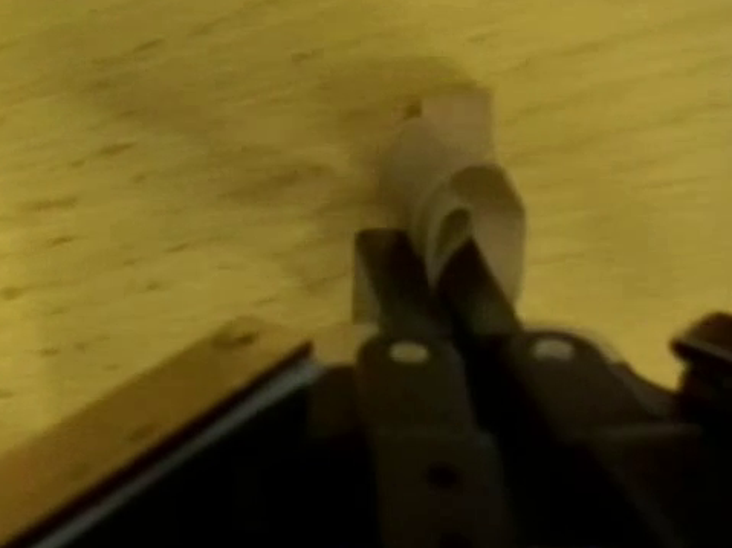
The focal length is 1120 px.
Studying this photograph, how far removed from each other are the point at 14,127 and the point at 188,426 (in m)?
0.141

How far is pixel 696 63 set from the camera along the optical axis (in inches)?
8.23

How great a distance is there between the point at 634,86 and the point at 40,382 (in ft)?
0.468

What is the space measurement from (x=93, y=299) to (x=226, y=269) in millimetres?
32

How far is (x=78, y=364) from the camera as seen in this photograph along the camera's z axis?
24.9cm

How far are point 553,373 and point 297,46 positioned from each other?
4.28 inches

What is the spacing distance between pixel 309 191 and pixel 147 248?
1.50 inches

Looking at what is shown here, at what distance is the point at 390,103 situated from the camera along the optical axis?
0.217m

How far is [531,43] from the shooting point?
210mm

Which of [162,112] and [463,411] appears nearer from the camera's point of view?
[463,411]

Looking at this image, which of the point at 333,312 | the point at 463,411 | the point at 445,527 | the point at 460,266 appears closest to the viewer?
the point at 445,527

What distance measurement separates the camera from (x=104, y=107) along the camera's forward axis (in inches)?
8.83

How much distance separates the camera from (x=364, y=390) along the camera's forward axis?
0.119 metres

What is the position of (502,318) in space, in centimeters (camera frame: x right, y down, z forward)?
(1.6, 0.5, 14.3)

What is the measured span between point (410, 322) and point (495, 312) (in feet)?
0.040

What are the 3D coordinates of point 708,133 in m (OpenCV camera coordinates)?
(0.062, -0.026, 0.214)

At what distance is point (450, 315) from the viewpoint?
147mm

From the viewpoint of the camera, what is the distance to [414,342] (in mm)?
130

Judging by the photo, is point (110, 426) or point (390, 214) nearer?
point (110, 426)

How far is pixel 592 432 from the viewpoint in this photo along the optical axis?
0.112 m

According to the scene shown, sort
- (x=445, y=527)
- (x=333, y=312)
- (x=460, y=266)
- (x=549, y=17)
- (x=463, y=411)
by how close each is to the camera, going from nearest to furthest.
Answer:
1. (x=445, y=527)
2. (x=463, y=411)
3. (x=460, y=266)
4. (x=549, y=17)
5. (x=333, y=312)

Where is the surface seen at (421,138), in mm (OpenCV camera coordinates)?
(10, -25, 208)

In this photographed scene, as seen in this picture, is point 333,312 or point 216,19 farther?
point 333,312
